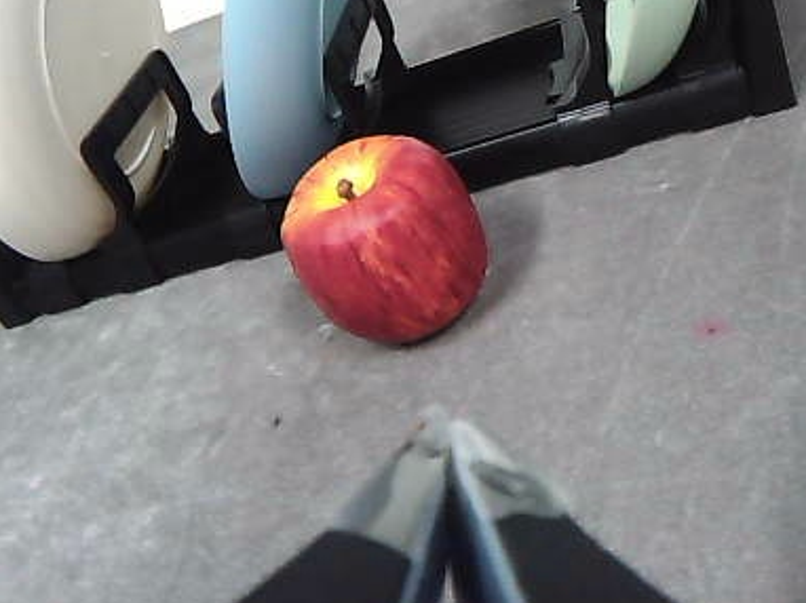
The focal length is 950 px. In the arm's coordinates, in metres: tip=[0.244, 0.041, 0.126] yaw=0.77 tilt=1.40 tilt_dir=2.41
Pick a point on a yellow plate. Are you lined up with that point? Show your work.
Yellow plate: at (47, 49)
Spot straight below the gripper: below the image
Offset right in the image ≈ -0.173 m
Offset up in the image ≈ 0.284 m
Image right, in the arm's axes = (cos(yaw), sin(yaw)) = (cos(0.77), sin(0.77)) = (0.718, 0.696)
Image up, in the arm's axes = (-sin(yaw), cos(yaw)) = (-0.696, 0.718)
Move = offset right * image right + offset up * image up = -0.173 * (0.718, 0.696) + 0.284 * (-0.696, 0.718) = (-0.322, 0.084) m
Goal = tip + move = (0.244, 0.041) + (-0.322, 0.084) = (-0.078, 0.125) m
Distance to move = sqrt((-0.322)^2 + 0.084^2) = 0.333 m
Lined up (within 0.02 m)? 0.333 >= 0.02, so no
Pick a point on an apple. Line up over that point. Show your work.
Apple: at (385, 239)
Spot straight below the gripper: below the image
Offset right in the image ≈ -0.043 m
Offset up in the image ≈ 0.170 m
Image right, in the arm's axes = (cos(yaw), sin(yaw)) = (cos(0.77), sin(0.77)) = (0.718, 0.696)
Image up, in the arm's axes = (-sin(yaw), cos(yaw)) = (-0.696, 0.718)
Move = offset right * image right + offset up * image up = -0.043 * (0.718, 0.696) + 0.170 * (-0.696, 0.718) = (-0.149, 0.092) m
Goal = tip + move = (0.244, 0.041) + (-0.149, 0.092) = (0.095, 0.133) m
Distance to move = sqrt((-0.149)^2 + 0.092^2) = 0.175 m
Already lined up (within 0.02 m)? 0.175 >= 0.02, so no
